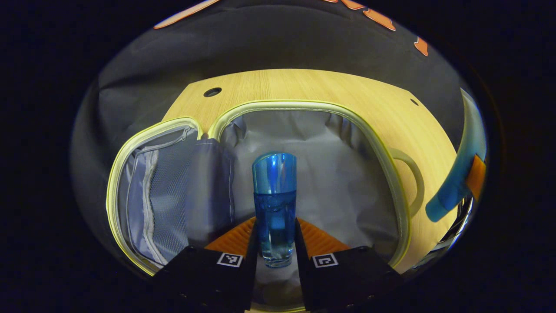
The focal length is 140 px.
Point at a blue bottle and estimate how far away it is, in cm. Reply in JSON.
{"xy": [275, 165], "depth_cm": 11.0}
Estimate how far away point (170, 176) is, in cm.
15.7
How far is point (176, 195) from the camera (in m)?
0.144
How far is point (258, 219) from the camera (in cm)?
11.6
